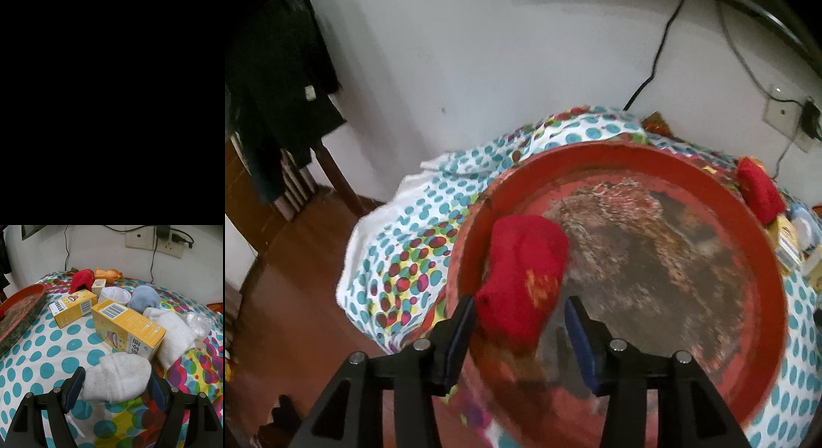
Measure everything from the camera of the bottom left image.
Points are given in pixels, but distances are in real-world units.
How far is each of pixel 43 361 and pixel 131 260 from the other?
13.78 inches

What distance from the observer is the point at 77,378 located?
86 mm

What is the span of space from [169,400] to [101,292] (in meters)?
0.170

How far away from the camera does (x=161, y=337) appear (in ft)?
0.296

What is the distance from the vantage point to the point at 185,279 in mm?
224

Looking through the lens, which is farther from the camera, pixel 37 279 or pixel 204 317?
pixel 37 279

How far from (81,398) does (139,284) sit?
1.040 feet

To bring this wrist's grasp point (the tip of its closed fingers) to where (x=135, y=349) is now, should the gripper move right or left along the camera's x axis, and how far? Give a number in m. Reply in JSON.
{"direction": "right", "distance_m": 0.018}

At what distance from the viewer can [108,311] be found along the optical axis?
4.55 inches

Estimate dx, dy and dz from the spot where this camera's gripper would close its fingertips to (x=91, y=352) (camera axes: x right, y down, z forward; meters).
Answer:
(-0.033, -0.021, 0.014)

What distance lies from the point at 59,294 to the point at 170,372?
32.1 centimetres

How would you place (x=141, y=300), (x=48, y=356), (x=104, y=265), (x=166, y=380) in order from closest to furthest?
(x=166, y=380) < (x=48, y=356) < (x=141, y=300) < (x=104, y=265)

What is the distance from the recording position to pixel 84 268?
0.361 m

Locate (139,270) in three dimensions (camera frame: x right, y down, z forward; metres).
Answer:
(0.087, -0.213, 0.283)

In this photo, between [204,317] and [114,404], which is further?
[204,317]

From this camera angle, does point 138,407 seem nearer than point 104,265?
Yes

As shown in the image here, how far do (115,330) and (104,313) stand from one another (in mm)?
23

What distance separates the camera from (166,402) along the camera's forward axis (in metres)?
0.058

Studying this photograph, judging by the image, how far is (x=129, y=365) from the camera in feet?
0.308

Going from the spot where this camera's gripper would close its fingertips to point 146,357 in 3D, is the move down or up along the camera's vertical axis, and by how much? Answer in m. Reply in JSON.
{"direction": "up", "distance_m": 0.022}

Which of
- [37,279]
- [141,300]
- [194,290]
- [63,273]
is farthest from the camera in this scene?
[37,279]

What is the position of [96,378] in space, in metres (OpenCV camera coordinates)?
(-0.014, 0.038, 0.091)

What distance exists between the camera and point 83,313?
7.39 inches

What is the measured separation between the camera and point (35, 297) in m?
0.281

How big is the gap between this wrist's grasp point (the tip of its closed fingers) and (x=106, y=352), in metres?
0.028

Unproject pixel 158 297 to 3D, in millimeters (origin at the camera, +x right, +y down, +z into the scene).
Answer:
(87, -74, 175)

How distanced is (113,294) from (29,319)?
0.598ft
